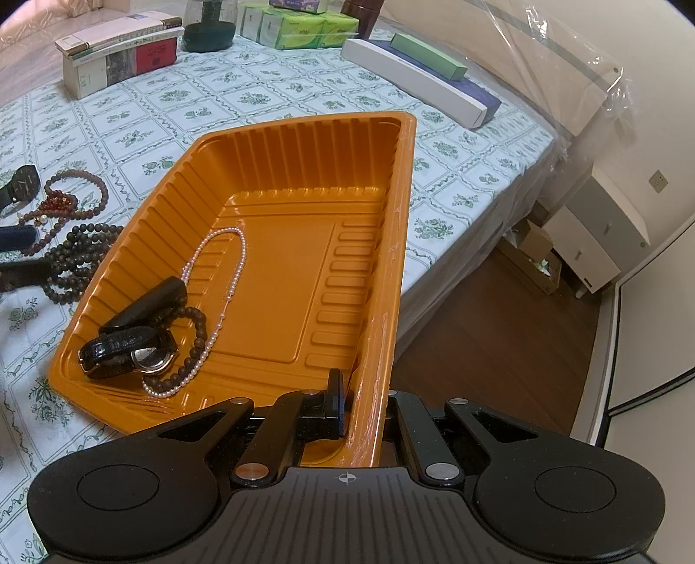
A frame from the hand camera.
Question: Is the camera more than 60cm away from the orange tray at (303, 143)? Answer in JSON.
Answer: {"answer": false}

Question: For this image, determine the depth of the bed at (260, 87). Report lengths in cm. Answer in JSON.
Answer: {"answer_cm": 43.7}

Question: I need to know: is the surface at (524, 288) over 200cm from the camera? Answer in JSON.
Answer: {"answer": false}

